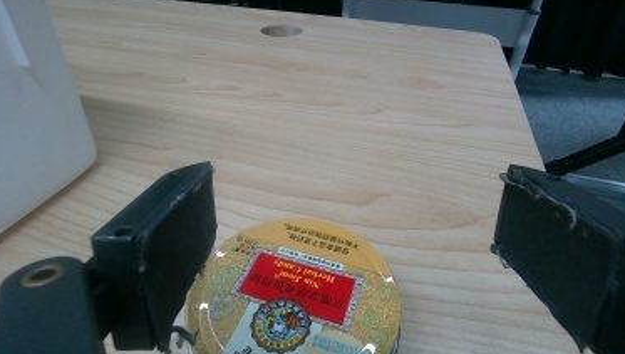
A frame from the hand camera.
(1) So how far away from us is pixel (x=260, y=130) in this picture (millimetres)? Number only.
Solution: 249
(2) Nearer to camera: pixel (x=310, y=198), or pixel (x=592, y=281)?
Solution: pixel (x=592, y=281)
(3) Taking depth into account, what's the distance between pixel (x=588, y=242) and pixel (x=260, y=130) (millimetres)? Number only.
Solution: 207
